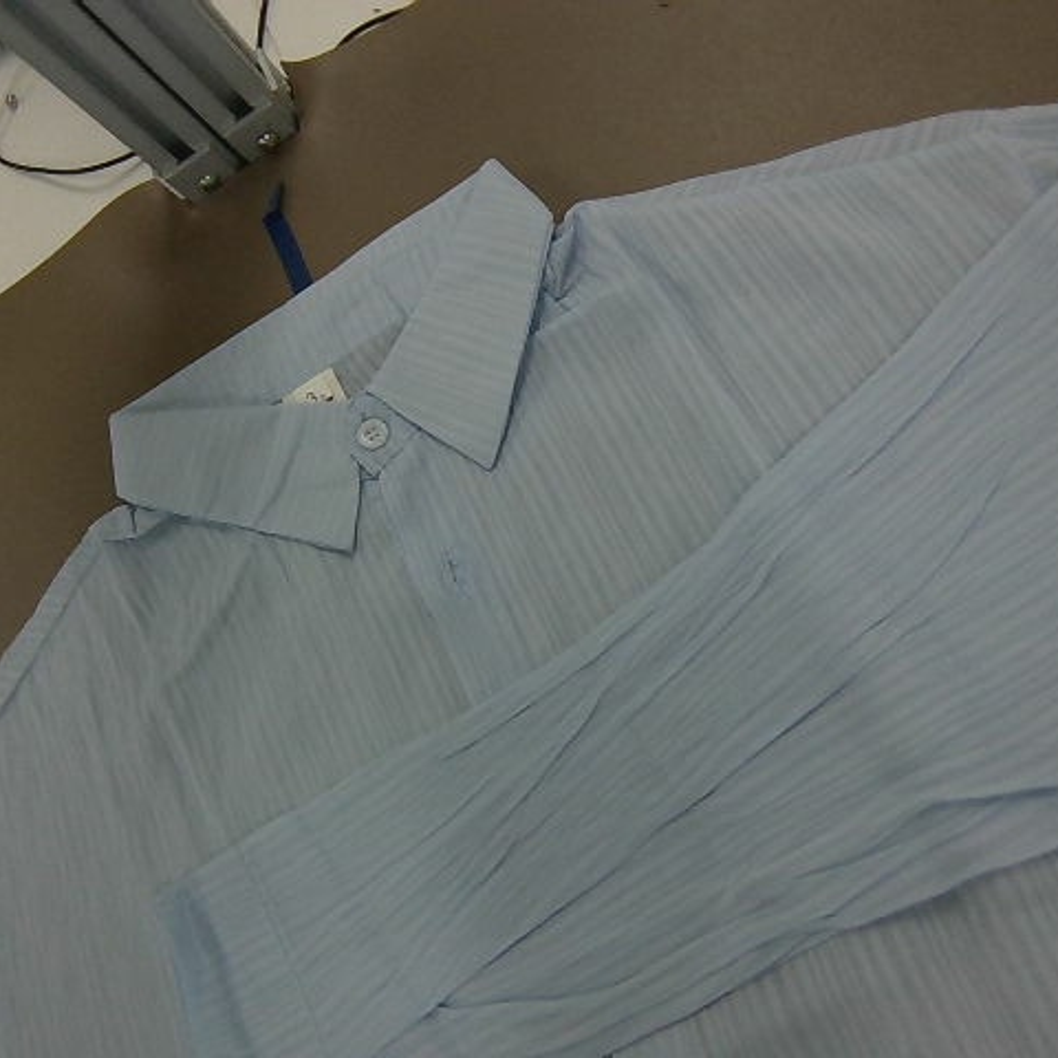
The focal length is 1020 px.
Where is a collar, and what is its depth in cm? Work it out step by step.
Position in the image: (210, 446)
Edge pixels: (190, 517), (541, 280)
Apparent size = √((541 − 190)² + (517 − 280)²) = 424 px
Real size ≈ 17.5 cm
Depth = focal length × real size / apparent size = 1020 × 17.5 / 424 = 42.1 cm
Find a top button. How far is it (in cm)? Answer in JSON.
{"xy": [371, 435], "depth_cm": 40.6}
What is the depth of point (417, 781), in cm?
36.8
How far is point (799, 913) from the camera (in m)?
0.310
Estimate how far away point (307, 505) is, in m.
0.411
